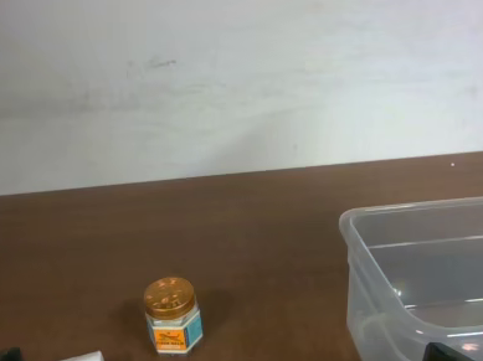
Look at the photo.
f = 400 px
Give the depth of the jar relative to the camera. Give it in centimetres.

29.9 centimeters or so.

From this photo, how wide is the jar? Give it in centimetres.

It's about 3.9 centimeters across.

